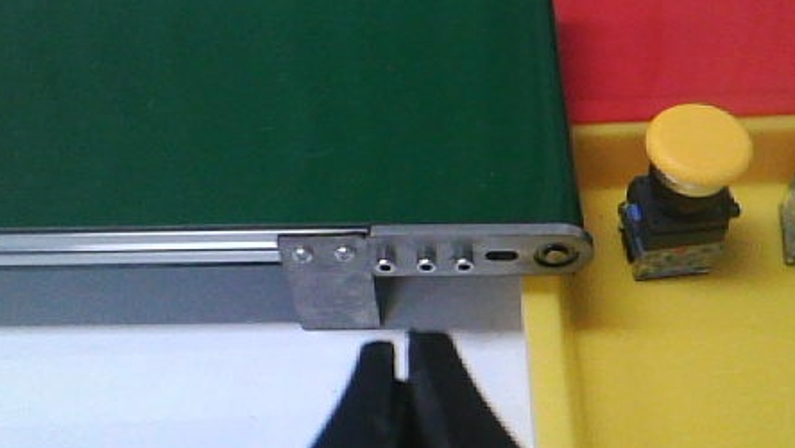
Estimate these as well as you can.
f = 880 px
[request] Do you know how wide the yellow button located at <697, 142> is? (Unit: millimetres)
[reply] Approximately 36 mm.
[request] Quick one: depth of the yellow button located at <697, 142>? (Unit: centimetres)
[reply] That's 32.3 cm.
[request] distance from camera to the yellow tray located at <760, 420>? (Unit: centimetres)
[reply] Depth: 33.5 cm.
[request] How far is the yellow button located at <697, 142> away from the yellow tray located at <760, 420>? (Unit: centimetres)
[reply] Just about 10.8 cm.
